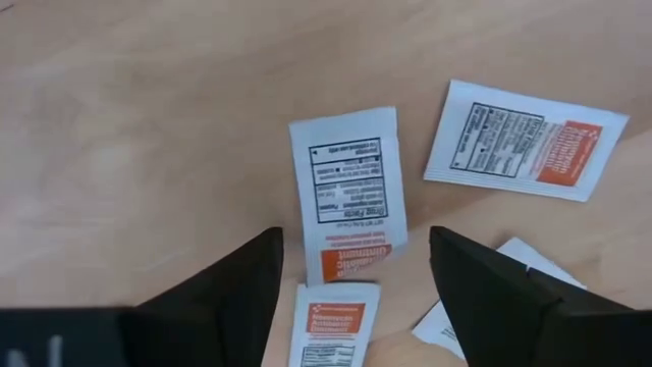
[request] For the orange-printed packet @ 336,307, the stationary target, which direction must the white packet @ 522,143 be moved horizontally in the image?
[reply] left
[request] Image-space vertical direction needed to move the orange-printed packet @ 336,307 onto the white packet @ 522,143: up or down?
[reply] up
